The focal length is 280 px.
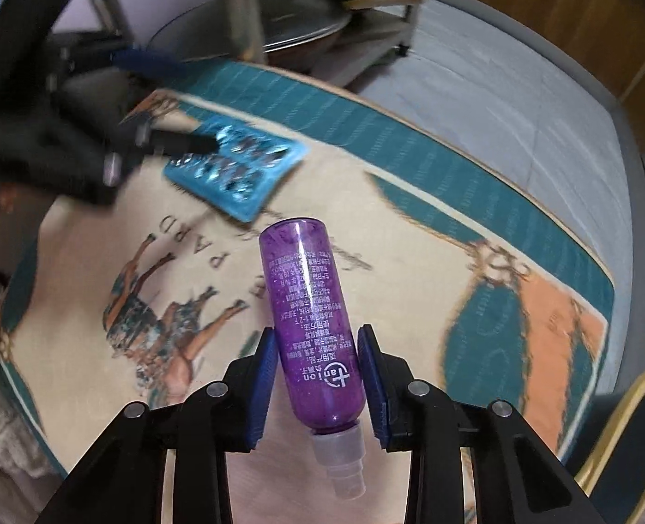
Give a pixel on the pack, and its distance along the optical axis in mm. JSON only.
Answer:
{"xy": [236, 173], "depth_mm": 176}

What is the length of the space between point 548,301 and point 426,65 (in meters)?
0.72

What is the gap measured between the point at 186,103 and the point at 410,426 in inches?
11.38

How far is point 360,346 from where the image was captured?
107 millimetres

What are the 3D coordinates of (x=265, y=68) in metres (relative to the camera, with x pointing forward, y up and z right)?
(0.219, 0.183, -0.053)

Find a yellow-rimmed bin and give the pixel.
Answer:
[642, 436]

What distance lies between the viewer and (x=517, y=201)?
181mm

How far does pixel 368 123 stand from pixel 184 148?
144mm

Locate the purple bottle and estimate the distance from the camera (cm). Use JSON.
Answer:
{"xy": [314, 325], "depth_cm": 10.5}

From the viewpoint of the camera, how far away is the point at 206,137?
0.13 meters

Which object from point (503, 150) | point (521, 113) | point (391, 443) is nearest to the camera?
point (391, 443)

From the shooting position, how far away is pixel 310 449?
0.13 meters

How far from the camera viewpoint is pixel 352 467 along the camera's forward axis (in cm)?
9.6

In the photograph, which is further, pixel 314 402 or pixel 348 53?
pixel 348 53

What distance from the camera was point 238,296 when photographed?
0.16 meters

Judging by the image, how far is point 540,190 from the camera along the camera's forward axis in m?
0.47

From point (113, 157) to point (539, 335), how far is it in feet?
0.84

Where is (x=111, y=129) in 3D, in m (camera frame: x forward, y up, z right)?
(0.080, 0.053, -0.083)

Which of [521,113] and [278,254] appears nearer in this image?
[278,254]

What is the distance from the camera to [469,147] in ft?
1.63
